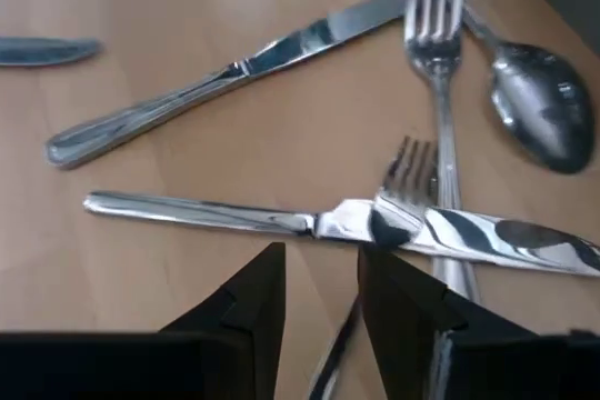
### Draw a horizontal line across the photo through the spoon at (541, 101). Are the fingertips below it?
Yes

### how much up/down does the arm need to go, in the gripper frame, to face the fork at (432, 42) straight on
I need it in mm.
Up 65mm

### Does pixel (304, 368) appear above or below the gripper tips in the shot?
Below

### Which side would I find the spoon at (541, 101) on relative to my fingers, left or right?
Right

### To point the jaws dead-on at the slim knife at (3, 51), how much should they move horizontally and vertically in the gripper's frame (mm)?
Left 185mm and up 62mm

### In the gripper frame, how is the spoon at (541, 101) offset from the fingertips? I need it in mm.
Right 99mm, up 40mm and forward 65mm

